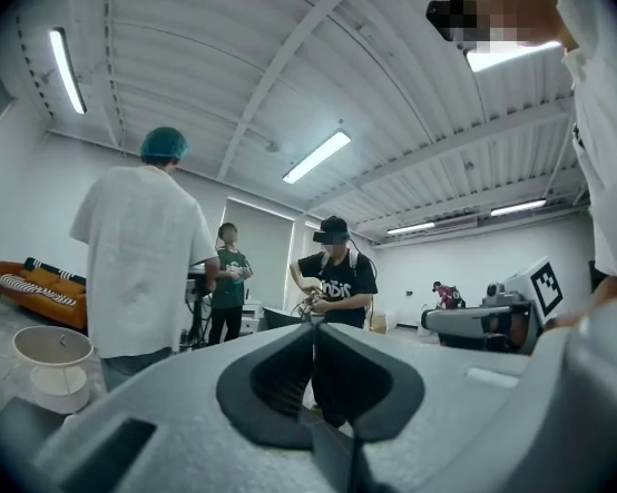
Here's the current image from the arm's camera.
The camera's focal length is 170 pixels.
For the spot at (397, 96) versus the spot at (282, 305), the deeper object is the spot at (282, 305).
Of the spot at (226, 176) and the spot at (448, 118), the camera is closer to the spot at (448, 118).
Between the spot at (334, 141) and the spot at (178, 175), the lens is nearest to the spot at (334, 141).
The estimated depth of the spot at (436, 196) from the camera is 2.7 m.
